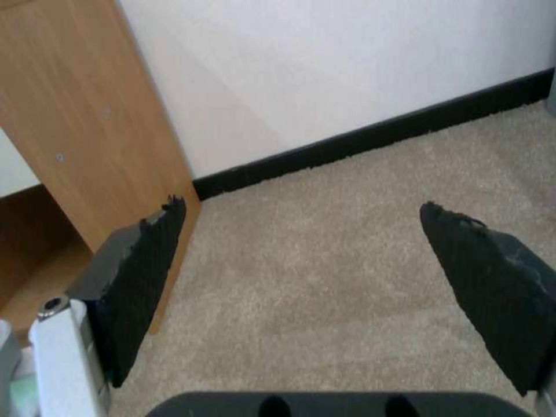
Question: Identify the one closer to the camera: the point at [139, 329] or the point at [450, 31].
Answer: The point at [139, 329].

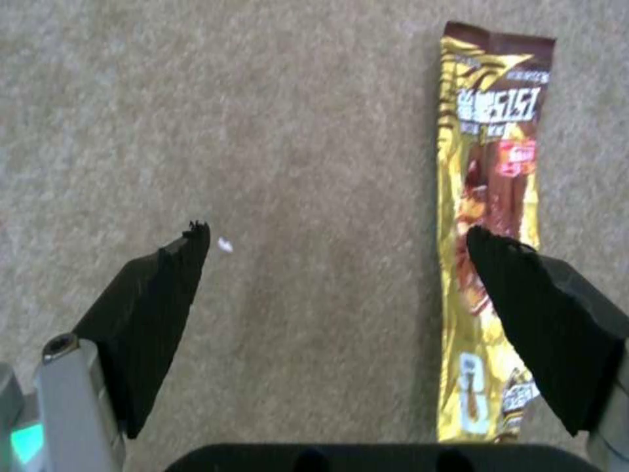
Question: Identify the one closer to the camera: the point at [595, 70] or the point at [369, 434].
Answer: The point at [369, 434].

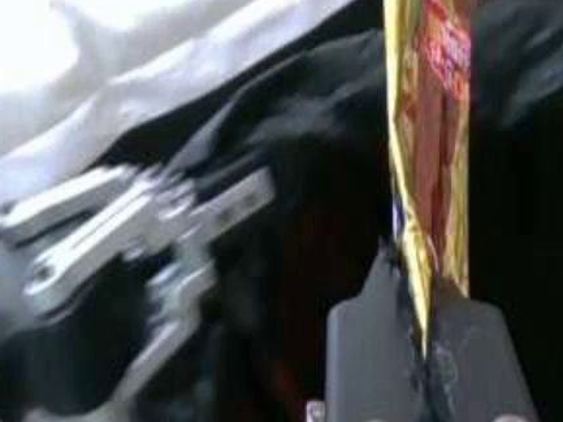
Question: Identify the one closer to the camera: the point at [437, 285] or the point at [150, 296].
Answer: The point at [437, 285].

